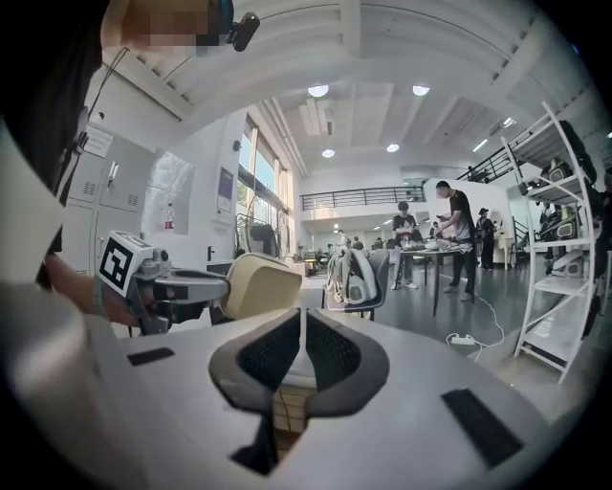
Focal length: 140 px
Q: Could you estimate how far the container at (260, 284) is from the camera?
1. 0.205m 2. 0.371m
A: 1
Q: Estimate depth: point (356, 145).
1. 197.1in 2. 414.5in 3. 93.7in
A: 1
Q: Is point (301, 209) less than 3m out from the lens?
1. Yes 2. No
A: 2
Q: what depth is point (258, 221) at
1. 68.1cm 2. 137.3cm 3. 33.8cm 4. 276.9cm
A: 4
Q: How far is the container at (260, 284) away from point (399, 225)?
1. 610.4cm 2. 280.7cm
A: 2
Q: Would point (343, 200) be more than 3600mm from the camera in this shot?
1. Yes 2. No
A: 1
